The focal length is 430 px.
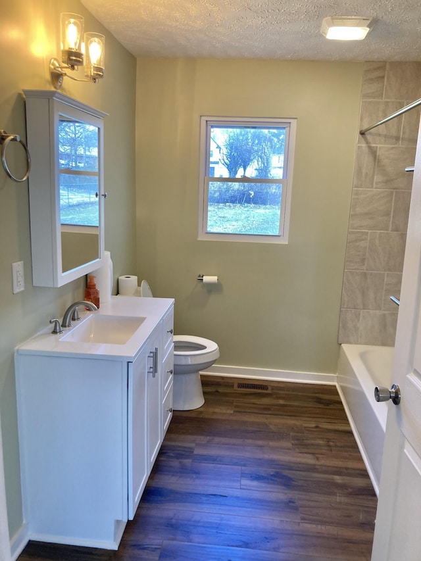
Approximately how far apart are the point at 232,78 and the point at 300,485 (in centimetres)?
275

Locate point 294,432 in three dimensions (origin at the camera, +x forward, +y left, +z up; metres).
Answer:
(2.84, -0.55, -1.00)

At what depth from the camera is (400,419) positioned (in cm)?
132

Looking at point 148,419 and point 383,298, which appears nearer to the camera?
point 148,419

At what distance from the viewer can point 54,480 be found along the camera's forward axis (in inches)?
72.7

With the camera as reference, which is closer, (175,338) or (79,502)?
(79,502)

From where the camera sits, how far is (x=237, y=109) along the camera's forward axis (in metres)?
3.24

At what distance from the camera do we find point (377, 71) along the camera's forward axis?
3086 mm

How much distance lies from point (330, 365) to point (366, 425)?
960 mm

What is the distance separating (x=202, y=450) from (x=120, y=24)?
2.56 m

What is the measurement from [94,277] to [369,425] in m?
1.81

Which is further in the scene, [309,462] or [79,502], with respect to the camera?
[309,462]

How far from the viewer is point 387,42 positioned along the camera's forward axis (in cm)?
267

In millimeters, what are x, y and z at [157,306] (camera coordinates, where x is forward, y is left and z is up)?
(2525, 309, -150)

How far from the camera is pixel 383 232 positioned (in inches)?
129

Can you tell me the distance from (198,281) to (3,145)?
84.3 inches

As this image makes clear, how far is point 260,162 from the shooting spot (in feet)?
11.1

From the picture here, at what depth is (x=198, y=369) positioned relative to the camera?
117 inches

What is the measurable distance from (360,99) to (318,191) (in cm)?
71

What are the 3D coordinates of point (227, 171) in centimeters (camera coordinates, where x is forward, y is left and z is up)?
(340, -13, 86)

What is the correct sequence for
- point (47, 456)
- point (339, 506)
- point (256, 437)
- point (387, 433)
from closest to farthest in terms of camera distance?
point (387, 433) → point (47, 456) → point (339, 506) → point (256, 437)

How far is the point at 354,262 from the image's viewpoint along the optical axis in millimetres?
3346

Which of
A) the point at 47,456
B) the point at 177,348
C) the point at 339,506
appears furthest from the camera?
the point at 177,348
